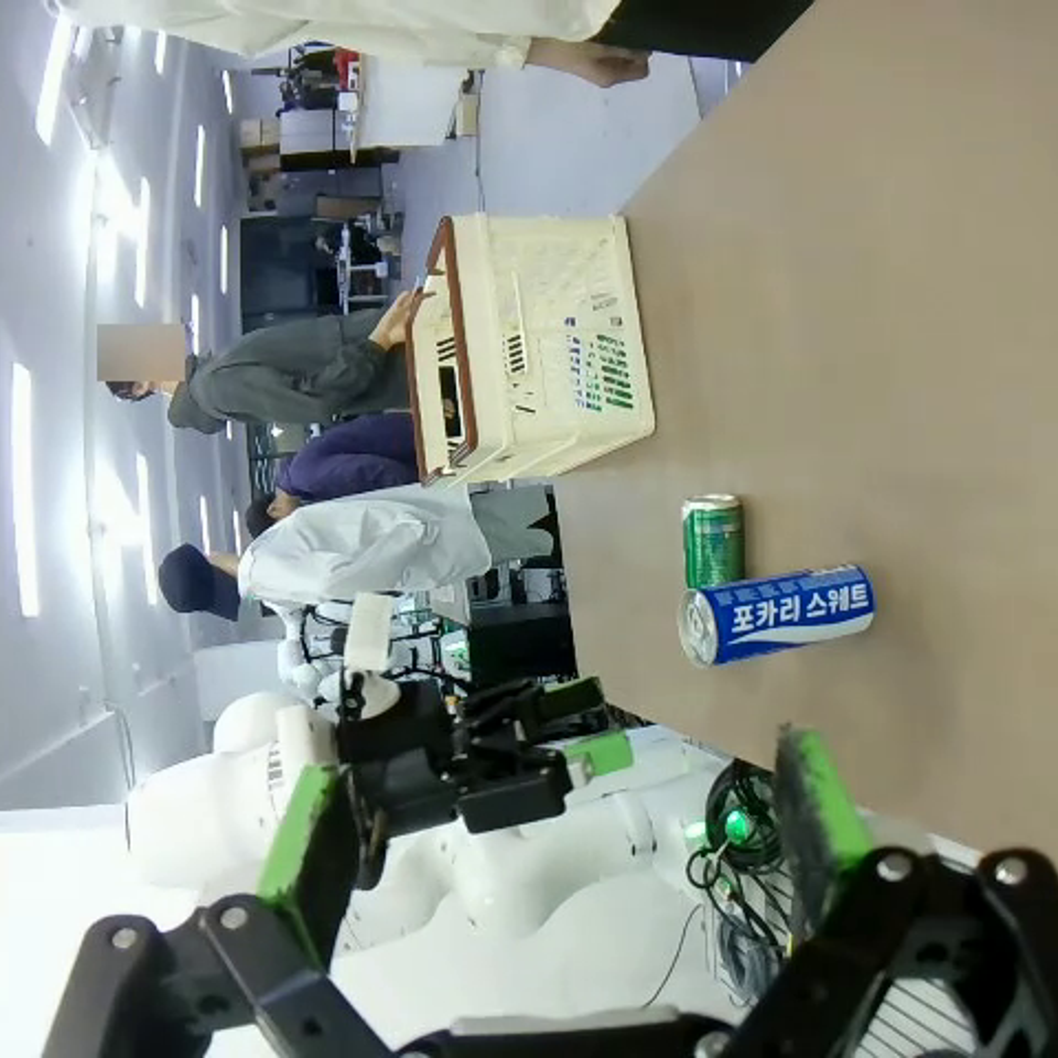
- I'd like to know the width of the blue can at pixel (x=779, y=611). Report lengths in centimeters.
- approx. 4.8 cm
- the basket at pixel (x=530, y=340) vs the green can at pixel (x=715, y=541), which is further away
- the basket
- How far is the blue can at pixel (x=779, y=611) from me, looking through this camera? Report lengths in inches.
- approx. 19.8 in
